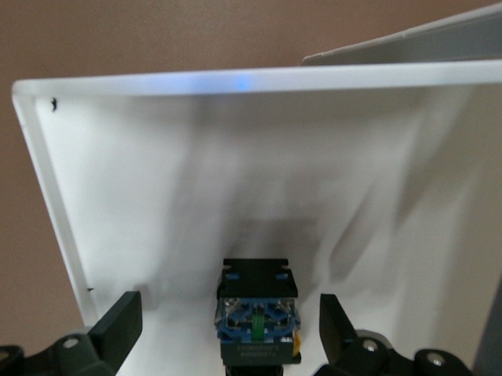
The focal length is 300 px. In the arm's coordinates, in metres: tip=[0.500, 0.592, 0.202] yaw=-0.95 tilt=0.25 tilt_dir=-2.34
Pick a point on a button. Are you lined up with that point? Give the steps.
Button: at (258, 321)
Spot straight below the gripper: (233, 299)
Error right in the image ≈ 0.012 m
Error up in the image ≈ 0.016 m, after correcting for the viewing angle (in raw pixels, the point is below the landing spot)
Image right, in the arm's axes = (cos(yaw), sin(yaw)) = (cos(-0.95), sin(-0.95)) = (0.582, -0.813)
Image up, in the arm's axes = (-sin(yaw), cos(yaw)) = (0.813, 0.582)
Move = error right × image right + error up × image up = 0.012 × (0.582, -0.813) + 0.016 × (0.813, 0.582) = (0.020, 0.000) m
Target = tip + move = (0.500, 0.592) + (0.020, 0.000) = (0.520, 0.592) m
Length of the move = √(0.020² + 0.000²) = 0.02000 m
Lined up (within 0.02 m)? 0.02000 ≥ 0.02, so no
